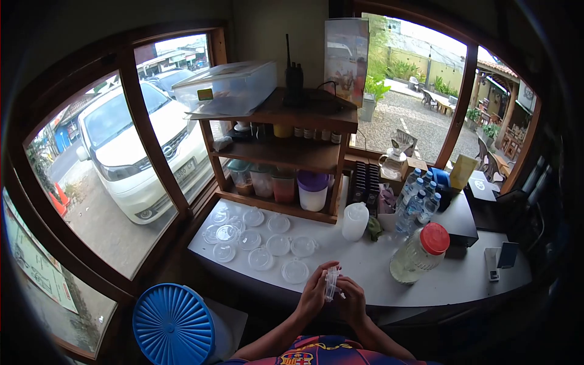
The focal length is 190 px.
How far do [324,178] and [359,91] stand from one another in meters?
0.342

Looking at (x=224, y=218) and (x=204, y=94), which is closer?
(x=204, y=94)

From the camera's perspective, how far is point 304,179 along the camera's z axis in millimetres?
709

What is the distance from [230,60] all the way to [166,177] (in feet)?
2.087

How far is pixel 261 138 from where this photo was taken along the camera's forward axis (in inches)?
30.74

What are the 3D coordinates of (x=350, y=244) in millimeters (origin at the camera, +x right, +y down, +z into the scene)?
(245, 273, 697)

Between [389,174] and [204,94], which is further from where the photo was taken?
[389,174]

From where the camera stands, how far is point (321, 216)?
2.531ft

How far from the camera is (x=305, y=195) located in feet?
2.531

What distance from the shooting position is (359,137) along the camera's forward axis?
361.6cm

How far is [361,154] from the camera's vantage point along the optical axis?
0.936 meters

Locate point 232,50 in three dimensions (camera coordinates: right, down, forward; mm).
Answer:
(-299, -666, 781)

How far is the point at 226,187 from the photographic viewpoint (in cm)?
91.5

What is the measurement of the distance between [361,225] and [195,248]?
0.676 meters

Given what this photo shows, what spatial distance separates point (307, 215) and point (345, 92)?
51.9 cm

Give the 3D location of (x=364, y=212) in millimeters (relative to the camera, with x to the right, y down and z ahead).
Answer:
(265, 125, 627)

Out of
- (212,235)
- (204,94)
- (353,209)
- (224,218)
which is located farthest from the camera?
(224,218)

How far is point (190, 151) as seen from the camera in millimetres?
2170

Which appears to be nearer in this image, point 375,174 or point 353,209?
point 353,209

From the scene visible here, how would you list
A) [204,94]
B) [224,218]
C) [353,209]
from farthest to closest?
[224,218], [353,209], [204,94]

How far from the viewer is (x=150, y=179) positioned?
1684 mm

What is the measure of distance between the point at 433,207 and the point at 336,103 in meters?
0.573

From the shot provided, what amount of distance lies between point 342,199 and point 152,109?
275.6 cm
